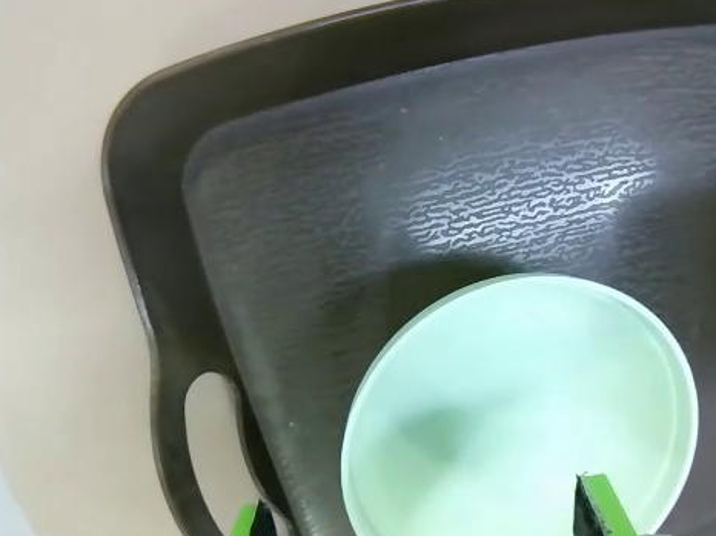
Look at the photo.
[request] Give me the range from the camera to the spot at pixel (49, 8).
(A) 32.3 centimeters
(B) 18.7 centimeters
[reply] B
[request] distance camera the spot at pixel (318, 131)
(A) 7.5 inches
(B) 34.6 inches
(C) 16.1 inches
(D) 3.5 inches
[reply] A
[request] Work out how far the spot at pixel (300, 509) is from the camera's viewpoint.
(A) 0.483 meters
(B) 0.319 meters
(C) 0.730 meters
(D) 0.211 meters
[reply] D
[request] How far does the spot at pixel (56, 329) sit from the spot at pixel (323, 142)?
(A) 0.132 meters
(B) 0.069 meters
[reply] A
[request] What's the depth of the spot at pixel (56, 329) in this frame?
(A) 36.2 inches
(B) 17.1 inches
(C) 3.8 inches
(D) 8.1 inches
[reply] D
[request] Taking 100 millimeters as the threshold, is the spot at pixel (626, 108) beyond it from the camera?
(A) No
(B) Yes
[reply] B
